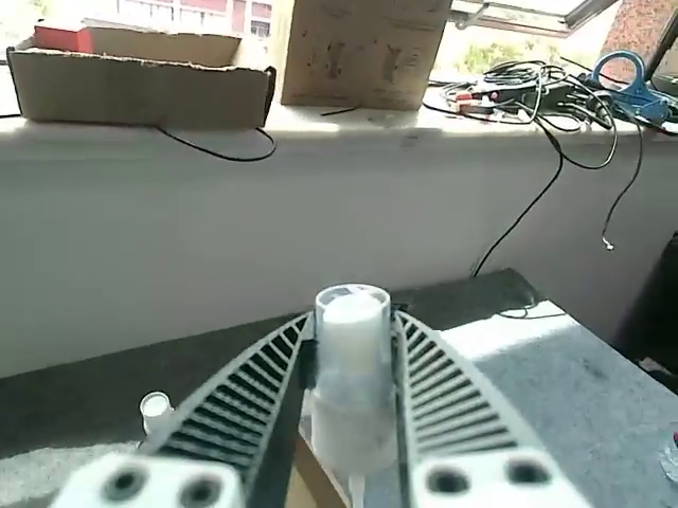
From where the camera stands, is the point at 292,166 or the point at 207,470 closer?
the point at 207,470

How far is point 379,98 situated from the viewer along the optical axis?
54.1 cm

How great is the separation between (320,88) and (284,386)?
0.45 metres

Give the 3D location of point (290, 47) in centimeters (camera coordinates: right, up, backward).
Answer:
(-4.7, 20.2, -46.9)

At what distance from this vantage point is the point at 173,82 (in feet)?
1.18

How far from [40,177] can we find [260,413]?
0.38 meters

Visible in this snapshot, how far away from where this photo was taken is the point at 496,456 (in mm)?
77

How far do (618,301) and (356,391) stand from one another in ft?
3.87

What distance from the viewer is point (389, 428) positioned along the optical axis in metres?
0.13

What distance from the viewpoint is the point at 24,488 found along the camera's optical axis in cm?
38.6

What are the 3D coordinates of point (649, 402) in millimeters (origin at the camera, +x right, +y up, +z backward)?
(377, -181, -580)

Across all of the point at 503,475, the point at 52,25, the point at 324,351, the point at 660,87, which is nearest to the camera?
the point at 503,475

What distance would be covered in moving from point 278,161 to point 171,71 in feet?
0.51

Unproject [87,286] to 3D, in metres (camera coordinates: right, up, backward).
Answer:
(-0.242, -0.031, -0.463)

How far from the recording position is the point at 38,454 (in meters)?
0.41

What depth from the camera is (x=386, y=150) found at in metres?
0.55

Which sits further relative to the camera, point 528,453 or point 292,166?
point 292,166

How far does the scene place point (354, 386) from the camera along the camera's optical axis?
127 millimetres

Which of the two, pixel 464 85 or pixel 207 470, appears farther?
pixel 464 85

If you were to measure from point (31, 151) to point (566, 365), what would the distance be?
24.43 inches

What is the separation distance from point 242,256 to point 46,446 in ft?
0.82

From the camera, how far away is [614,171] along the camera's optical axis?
801 millimetres

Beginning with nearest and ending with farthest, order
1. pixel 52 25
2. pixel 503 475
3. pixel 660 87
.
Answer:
1. pixel 503 475
2. pixel 52 25
3. pixel 660 87
